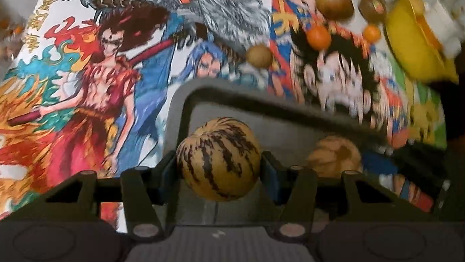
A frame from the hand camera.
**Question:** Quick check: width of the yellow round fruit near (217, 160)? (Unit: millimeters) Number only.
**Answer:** 47

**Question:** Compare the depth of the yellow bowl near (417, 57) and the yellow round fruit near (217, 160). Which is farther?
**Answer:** yellow bowl

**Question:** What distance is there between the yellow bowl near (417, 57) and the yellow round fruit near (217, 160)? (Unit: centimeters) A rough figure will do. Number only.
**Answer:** 44

